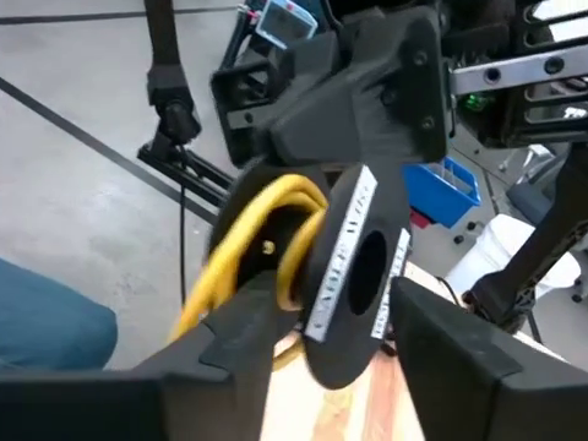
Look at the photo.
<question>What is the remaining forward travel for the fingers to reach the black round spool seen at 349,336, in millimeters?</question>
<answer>7 millimeters</answer>
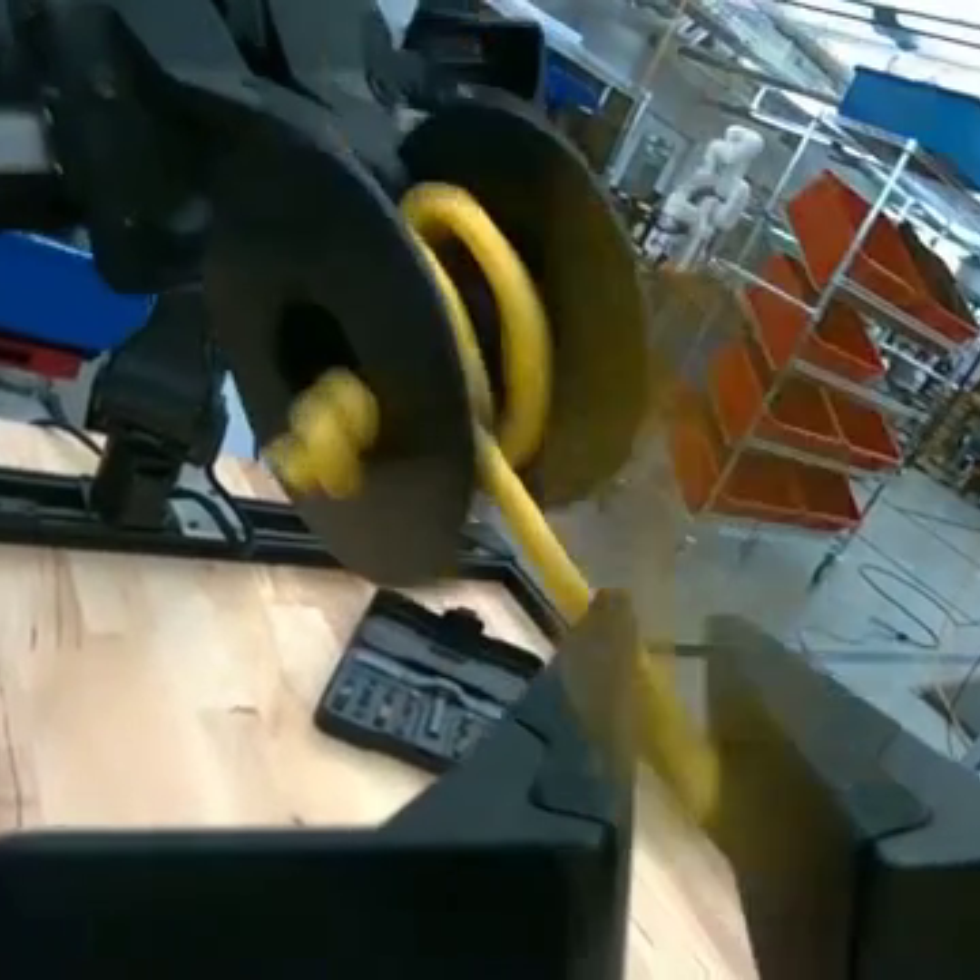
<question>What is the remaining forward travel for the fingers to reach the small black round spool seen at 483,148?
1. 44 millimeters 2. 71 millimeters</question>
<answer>1. 44 millimeters</answer>
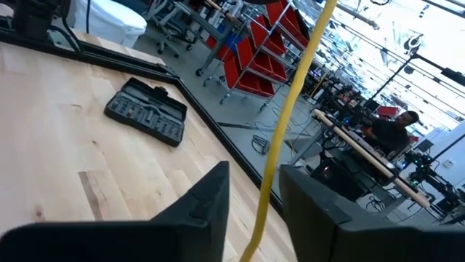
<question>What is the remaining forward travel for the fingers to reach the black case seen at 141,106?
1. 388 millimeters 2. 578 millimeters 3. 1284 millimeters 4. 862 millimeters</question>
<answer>1. 388 millimeters</answer>
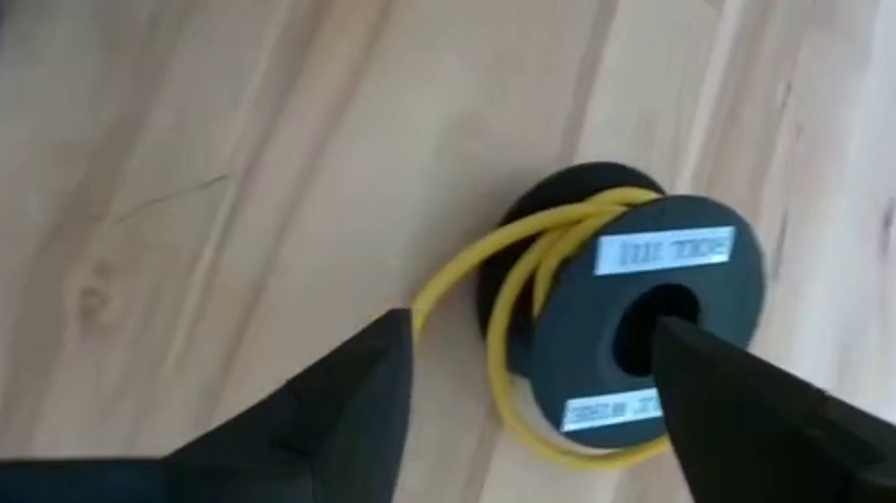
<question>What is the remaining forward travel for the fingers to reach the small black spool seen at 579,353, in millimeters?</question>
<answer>23 millimeters</answer>
